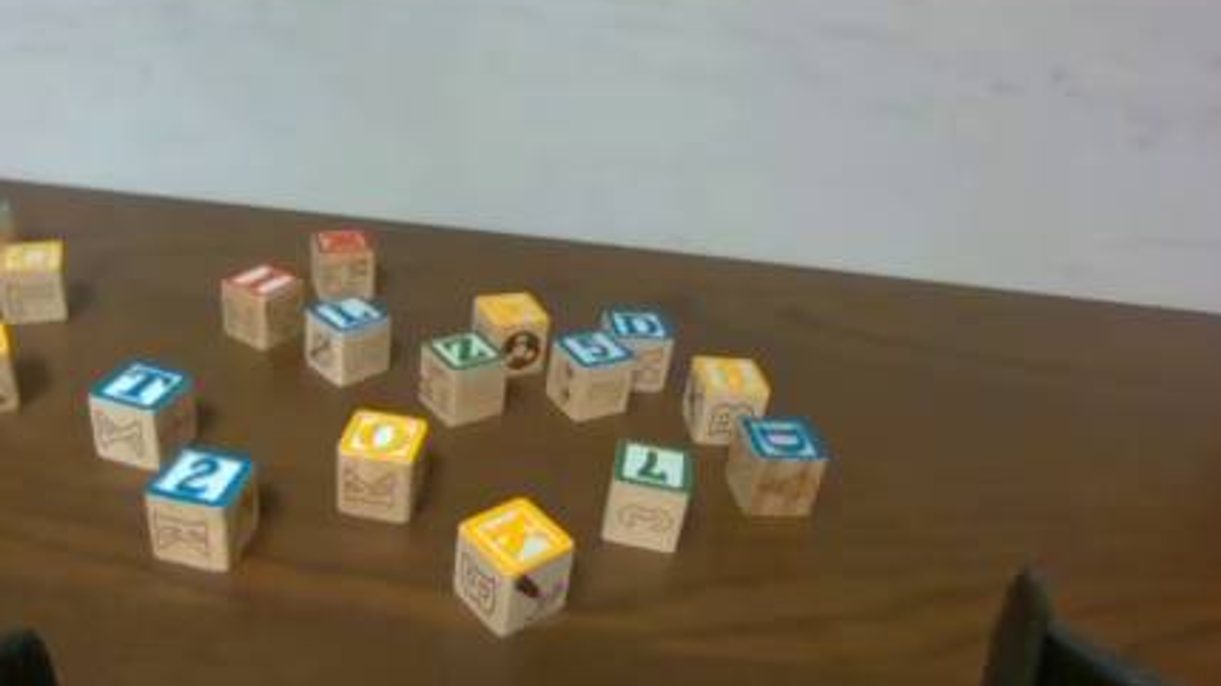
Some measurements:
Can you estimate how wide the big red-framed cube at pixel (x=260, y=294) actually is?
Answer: 0.039 m
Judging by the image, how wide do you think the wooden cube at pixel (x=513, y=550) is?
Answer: 0.046 m
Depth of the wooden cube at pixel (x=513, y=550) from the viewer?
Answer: 0.310 m
